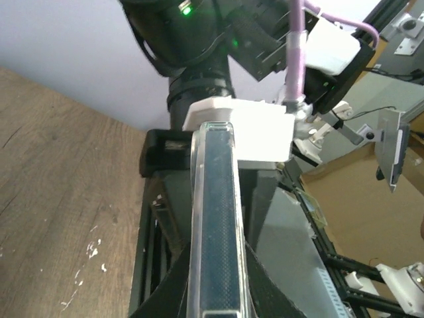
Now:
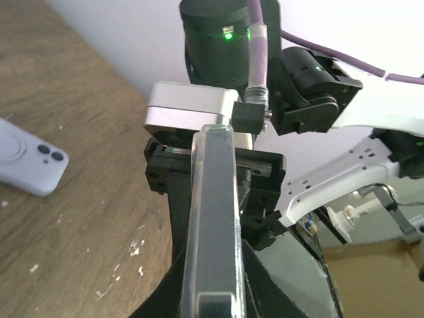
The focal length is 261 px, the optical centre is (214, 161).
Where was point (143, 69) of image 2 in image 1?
[53, 65]
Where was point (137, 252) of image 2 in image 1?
[96, 252]
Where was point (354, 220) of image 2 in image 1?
[319, 142]
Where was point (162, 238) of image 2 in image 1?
[120, 230]
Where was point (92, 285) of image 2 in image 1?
[55, 298]
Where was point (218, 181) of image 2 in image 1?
moved
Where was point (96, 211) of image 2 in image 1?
[40, 230]
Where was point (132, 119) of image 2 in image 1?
[57, 124]
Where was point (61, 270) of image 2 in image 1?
[17, 298]
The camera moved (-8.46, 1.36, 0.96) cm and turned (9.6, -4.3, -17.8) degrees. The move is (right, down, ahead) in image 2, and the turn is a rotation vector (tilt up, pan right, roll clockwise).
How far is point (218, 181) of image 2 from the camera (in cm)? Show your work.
In image 1: it moved, so can't triangulate
Depth ≈ 7.0 cm
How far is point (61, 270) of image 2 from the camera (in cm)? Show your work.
In image 1: (17, 298)
Lens distortion: small
With the camera's turn undone = (17, 298) rotated by (-9.6, 4.3, 17.8) degrees = (-8, 279)
Disparity in x = -8 - 61 = -69 px
Pixels from centre = -8 - 214 = -222 px
Depth = (focal length × move right - pixels from centre × move ahead) / disparity = (261 × (-8.46) - (-222) × 0.96) / (-69) = (-2208.06 - (-213.12)) / (-69) = -1994.94 / (-69) = 28.9 cm
